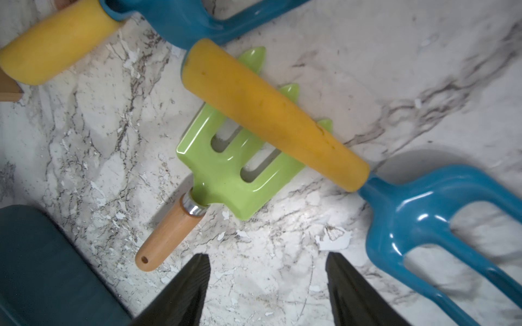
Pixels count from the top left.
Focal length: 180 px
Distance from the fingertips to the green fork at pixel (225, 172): 58 millimetres.
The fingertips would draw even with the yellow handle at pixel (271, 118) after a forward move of 20 millimetres.
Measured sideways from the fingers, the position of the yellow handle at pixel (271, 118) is 4 millimetres to the right.
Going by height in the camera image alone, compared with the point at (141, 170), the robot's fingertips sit lower.
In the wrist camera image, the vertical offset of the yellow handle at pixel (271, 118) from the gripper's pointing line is 67 millimetres up.
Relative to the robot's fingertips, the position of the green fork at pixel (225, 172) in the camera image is higher.
